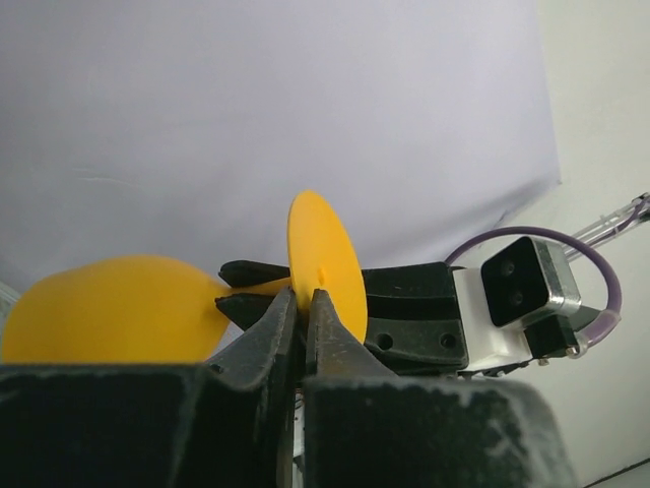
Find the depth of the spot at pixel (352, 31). Its depth is about 519mm.
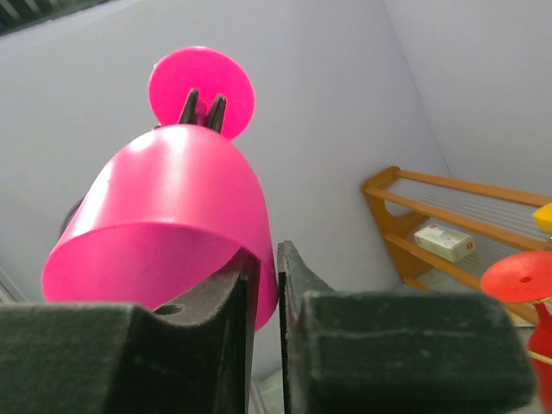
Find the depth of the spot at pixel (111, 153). Its depth is about 696mm.
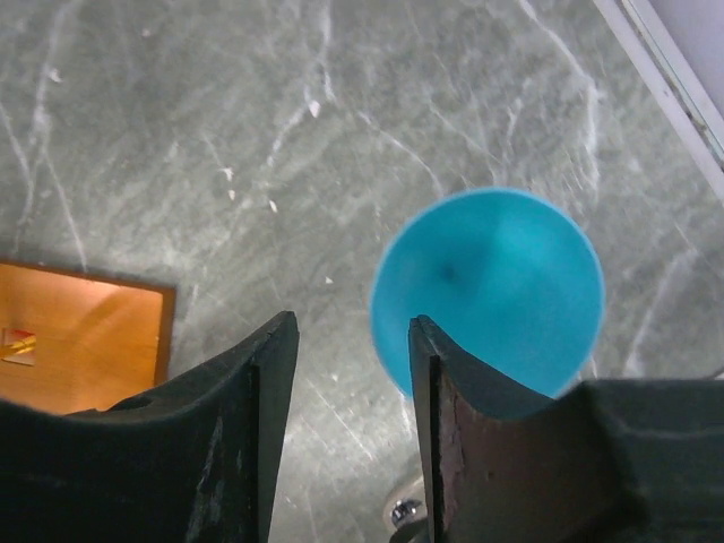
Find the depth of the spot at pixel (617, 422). Its depth is about 33mm.
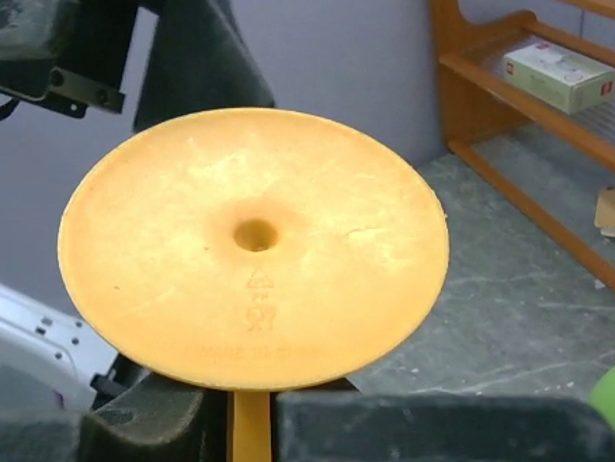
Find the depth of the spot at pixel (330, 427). Its depth is about 33mm.
